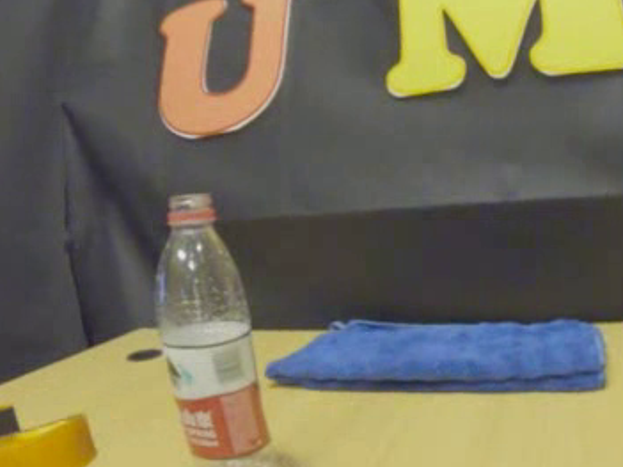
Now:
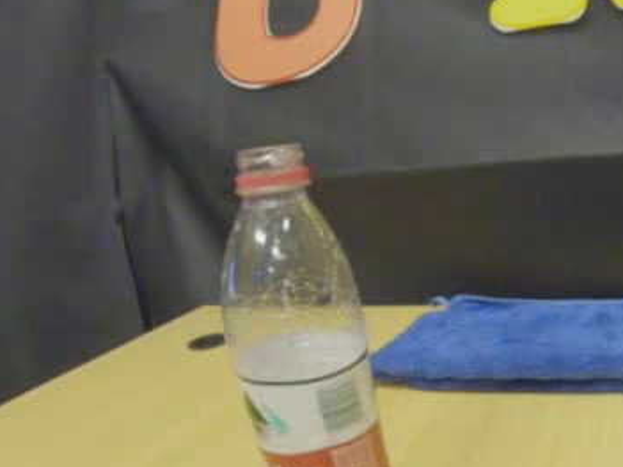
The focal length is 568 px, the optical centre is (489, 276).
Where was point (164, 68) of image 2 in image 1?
[113, 113]
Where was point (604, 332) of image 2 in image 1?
[457, 346]
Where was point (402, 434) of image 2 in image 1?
[287, 417]
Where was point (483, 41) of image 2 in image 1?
[380, 104]
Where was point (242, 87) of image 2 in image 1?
[180, 137]
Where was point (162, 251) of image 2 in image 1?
[105, 278]
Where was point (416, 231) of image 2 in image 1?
[319, 266]
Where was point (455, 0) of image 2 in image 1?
[360, 66]
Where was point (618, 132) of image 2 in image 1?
[484, 183]
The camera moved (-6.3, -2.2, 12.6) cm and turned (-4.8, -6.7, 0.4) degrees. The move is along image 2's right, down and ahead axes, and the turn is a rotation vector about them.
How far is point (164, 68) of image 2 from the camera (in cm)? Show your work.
Match in image 1: (113, 113)
Lens distortion: too large to triangulate
Estimated depth: about 79.6 cm
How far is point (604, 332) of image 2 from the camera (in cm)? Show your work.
Match in image 1: (457, 346)
Lens distortion: too large to triangulate
Estimated depth: about 48.8 cm
